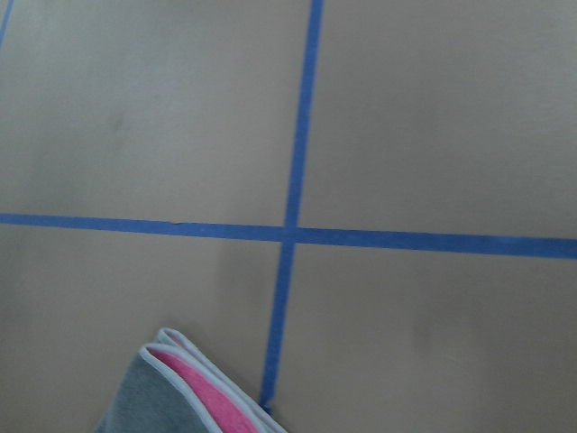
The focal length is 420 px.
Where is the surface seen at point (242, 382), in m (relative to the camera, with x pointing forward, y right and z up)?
(0.262, -0.029, -0.106)

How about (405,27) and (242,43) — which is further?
(242,43)

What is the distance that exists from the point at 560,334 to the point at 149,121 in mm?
318

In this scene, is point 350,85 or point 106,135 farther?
point 106,135

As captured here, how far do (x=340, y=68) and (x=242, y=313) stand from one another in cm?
17.7

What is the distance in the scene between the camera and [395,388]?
22.5 cm

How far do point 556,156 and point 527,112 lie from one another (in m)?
0.029

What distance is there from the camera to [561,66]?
0.224 metres

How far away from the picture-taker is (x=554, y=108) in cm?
22.2

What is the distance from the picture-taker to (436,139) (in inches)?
9.62

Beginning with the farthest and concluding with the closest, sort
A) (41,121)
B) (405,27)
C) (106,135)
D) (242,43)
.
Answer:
1. (41,121)
2. (106,135)
3. (242,43)
4. (405,27)

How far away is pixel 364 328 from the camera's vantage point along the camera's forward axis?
0.781 feet

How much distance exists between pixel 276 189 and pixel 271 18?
0.136 metres

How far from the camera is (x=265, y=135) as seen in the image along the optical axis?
295 millimetres

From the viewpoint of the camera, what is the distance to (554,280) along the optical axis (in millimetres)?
205

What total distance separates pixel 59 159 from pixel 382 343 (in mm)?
330

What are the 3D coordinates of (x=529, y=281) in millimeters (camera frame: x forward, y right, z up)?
(210, 122, -34)

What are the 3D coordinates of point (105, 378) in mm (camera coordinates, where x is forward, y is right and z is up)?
(310, -137, -122)

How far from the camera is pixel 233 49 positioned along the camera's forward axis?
1.066ft

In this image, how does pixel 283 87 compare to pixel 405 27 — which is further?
pixel 283 87

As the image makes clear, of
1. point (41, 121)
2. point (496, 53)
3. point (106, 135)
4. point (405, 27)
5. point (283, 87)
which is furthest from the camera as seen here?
point (41, 121)

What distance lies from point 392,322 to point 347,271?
3.9 cm

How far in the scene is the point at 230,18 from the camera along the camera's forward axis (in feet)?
1.093
